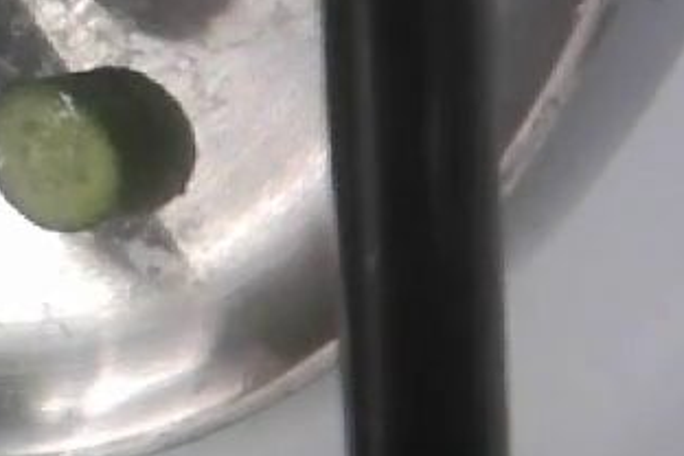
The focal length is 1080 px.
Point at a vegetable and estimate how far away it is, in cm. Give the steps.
Position in the image: (90, 147)
Endpoints: (76, 72), (101, 222)
Apparent span = sqrt((101 - 76)^2 + (222 - 72)^2) = 152 px
Real span: about 2.3 cm
Distance = focal length * real span / apparent span = 1080 * 2.3 / 152 = 16.3 cm
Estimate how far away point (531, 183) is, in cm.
16.7
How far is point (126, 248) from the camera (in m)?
0.19
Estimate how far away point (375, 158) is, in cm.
9.7
